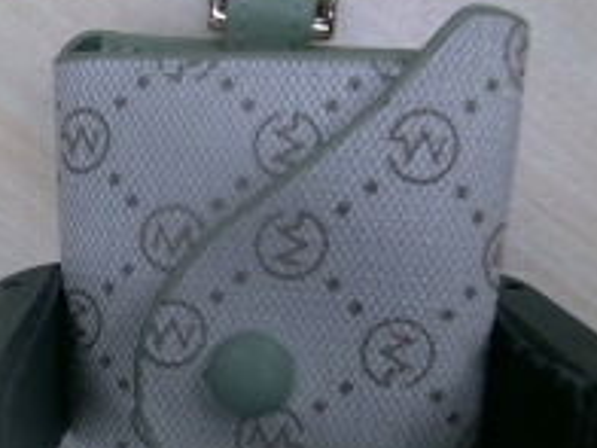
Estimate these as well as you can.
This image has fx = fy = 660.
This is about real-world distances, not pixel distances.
distance from the point at (77, 278) to the point at (117, 224) is roughly 0.9 cm
In camera coordinates, the point at (77, 278) has a depth of 7.8 cm.
Looking through the camera, the point at (272, 4) is about 8.3 cm away.
